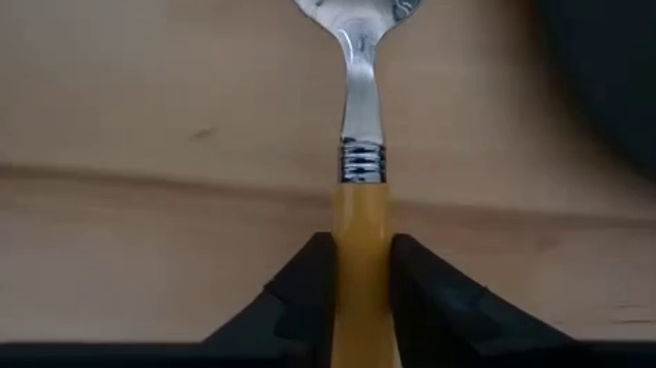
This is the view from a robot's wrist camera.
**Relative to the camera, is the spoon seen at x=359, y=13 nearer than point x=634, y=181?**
yes

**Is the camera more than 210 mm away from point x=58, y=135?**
no

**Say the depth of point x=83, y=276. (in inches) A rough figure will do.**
about 5 in

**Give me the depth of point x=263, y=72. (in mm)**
about 134 mm

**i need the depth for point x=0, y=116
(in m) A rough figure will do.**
about 0.13 m

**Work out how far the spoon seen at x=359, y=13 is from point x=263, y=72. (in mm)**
about 35 mm

